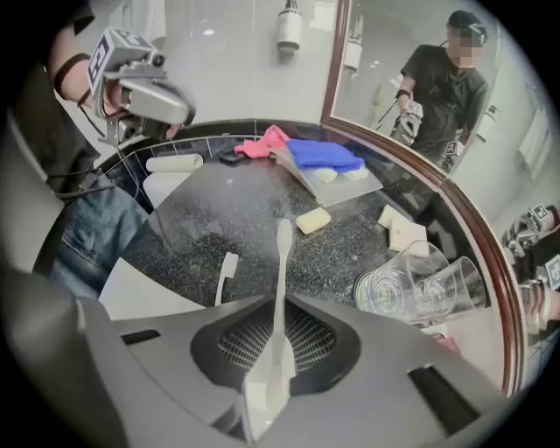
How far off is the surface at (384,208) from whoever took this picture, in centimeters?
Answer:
25 cm.
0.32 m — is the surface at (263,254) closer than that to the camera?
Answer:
Yep.
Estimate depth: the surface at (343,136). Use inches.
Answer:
13 in.
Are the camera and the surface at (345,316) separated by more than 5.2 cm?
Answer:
Yep.
